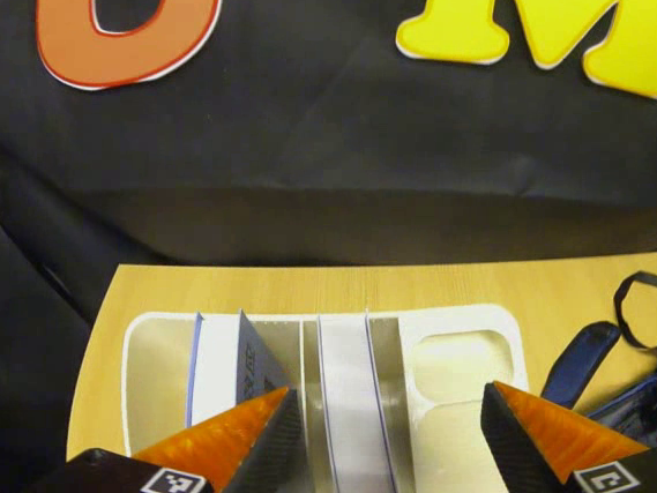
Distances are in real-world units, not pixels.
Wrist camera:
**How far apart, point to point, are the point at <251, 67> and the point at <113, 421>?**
49.4 cm.

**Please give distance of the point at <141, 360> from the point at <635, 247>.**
77.0 cm.

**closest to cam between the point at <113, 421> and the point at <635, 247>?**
The point at <113, 421>.

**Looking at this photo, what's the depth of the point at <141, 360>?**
28.7 cm.

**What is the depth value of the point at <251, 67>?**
30.6 cm.

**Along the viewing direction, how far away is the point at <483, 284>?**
51.2 cm.

